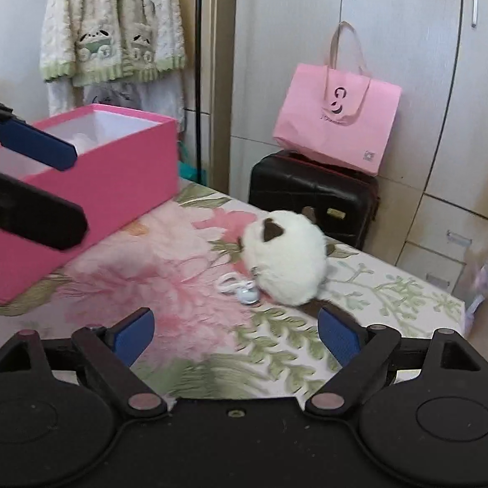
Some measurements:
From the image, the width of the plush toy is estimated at 7 cm.
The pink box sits 33 cm from the camera.
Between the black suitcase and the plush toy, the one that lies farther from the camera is the black suitcase.
